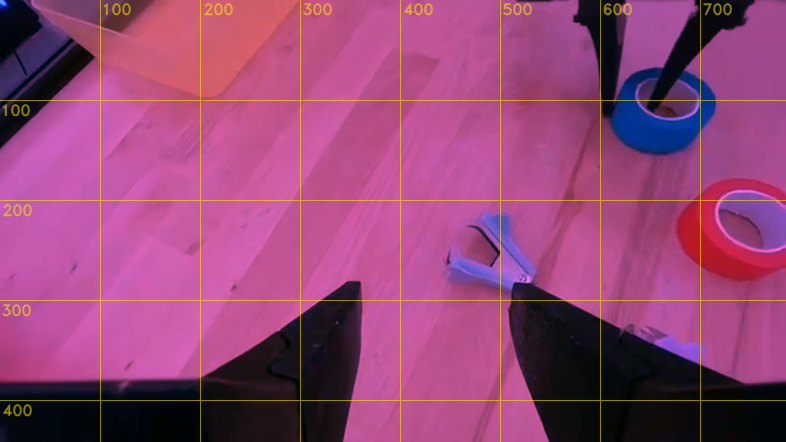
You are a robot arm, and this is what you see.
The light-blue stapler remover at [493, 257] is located 0.171 m from the end effector's fingertips.
